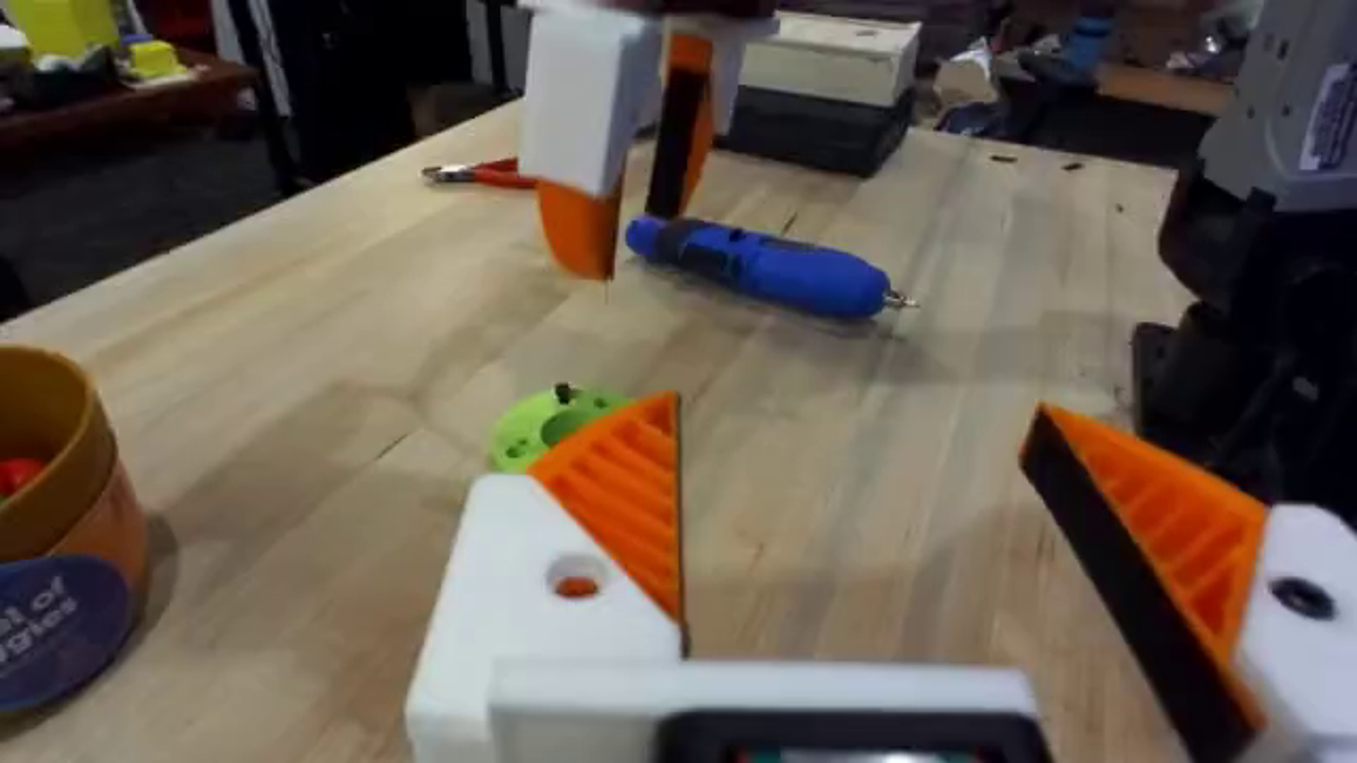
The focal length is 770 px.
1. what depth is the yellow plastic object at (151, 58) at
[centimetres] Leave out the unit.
136.9
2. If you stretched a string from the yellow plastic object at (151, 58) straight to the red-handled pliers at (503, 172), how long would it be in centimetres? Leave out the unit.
105.7
